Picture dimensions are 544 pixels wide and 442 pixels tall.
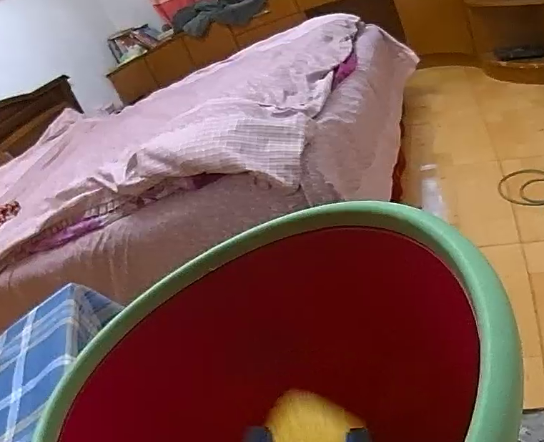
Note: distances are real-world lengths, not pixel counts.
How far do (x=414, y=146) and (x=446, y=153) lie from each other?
18.0 centimetres

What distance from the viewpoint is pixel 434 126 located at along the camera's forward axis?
1842mm

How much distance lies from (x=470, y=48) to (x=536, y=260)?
1.978 m

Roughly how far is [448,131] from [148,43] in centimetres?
268.1

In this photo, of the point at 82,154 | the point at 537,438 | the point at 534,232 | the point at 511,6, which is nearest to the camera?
the point at 537,438

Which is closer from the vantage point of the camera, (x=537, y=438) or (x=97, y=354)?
(x=97, y=354)

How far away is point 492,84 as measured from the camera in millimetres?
2092

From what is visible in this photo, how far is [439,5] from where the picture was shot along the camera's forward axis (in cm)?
237.0

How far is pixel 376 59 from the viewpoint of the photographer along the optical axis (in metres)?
1.544

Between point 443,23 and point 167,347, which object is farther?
point 443,23

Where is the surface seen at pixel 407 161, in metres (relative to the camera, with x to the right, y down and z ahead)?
(0.508, -0.244, 1.644)

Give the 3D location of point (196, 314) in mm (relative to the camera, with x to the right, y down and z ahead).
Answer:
(-51, 61, 290)

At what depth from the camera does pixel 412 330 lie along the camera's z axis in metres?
0.246

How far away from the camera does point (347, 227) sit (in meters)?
0.248

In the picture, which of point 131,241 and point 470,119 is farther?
point 470,119

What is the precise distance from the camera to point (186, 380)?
28.9 cm

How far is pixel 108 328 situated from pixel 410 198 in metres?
1.276

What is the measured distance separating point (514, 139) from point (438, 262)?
5.228ft

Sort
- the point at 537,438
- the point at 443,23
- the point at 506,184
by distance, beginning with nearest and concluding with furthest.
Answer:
the point at 537,438 < the point at 506,184 < the point at 443,23

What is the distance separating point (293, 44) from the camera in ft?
5.137

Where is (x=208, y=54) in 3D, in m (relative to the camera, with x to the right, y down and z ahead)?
(-0.482, -1.261, 3.137)

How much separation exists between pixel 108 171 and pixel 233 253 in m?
0.746

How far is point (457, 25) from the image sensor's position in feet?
7.775
